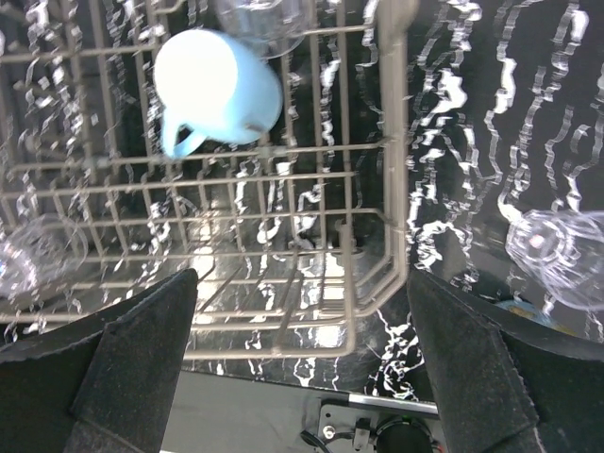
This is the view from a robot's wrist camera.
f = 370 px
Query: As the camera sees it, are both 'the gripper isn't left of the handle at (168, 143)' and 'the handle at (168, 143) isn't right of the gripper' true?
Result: yes
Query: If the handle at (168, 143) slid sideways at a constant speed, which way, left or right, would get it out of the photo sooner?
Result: left
